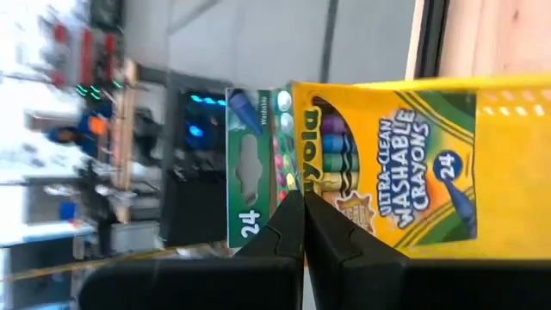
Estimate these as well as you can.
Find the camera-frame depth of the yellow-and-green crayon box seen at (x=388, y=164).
That's 0.126 metres.
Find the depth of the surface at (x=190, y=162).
That's 2.355 metres.
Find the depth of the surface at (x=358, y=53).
That's 1.510 metres.
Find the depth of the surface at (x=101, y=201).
That's 2.635 metres.
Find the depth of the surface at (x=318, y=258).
That's 0.078 metres.
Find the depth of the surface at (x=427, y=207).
That's 0.130 metres.
